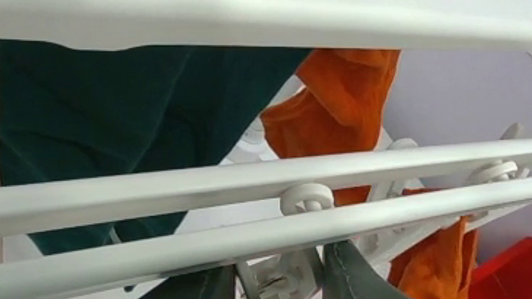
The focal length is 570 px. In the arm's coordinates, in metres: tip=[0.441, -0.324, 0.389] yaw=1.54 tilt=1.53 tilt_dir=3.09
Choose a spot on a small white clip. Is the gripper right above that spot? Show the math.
Small white clip: at (280, 286)
Where the gripper would land: (277, 243)
Gap right in the picture: about -0.001 m
Gap up in the picture: about -0.013 m
Picture right, in the arm's axes = (cos(yaw), sin(yaw)) = (cos(1.54), sin(1.54)) = (0.031, 1.000)
Picture up, in the arm's axes = (-sin(yaw), cos(yaw)) = (-1.000, 0.031)
Move = gap right * picture right + gap up * picture up = -0.001 * (0.031, 1.000) + (-0.013) * (-1.000, 0.031) = (0.013, -0.001) m
New position = tip + move = (0.441, -0.324) + (0.013, -0.001) = (0.454, -0.325) m
Length of the move = sqrt(0.013^2 + (-0.001)^2) = 0.013 m
Lined up (within 0.02 m)? 0.013 < 0.02, so yes
